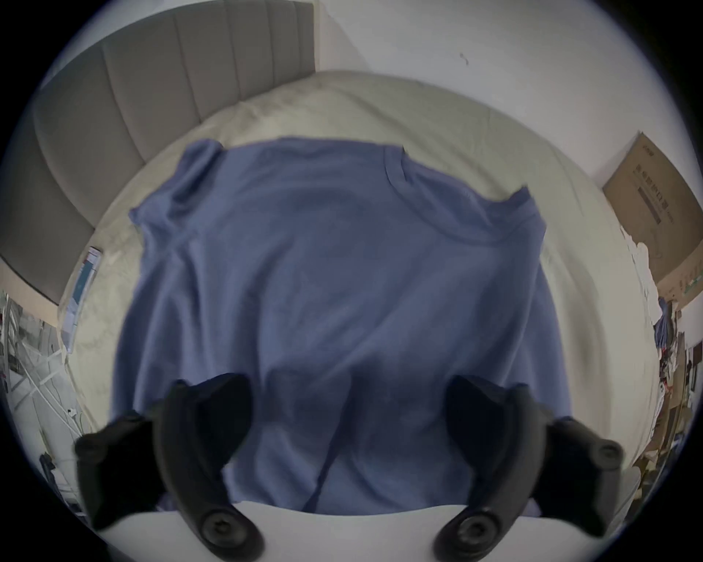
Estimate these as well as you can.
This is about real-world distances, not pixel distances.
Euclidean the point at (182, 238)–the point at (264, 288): 4.0 in
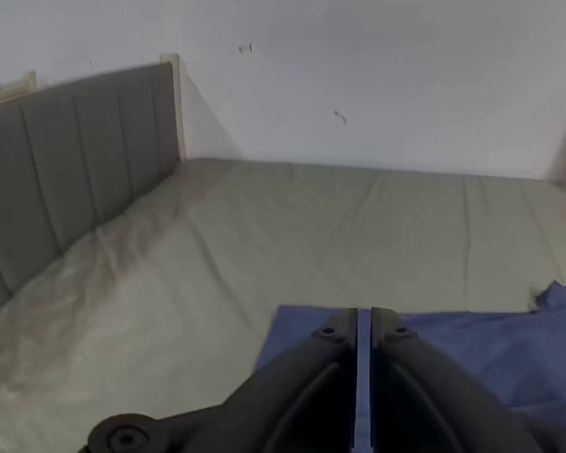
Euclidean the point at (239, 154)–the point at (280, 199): 15.6 in
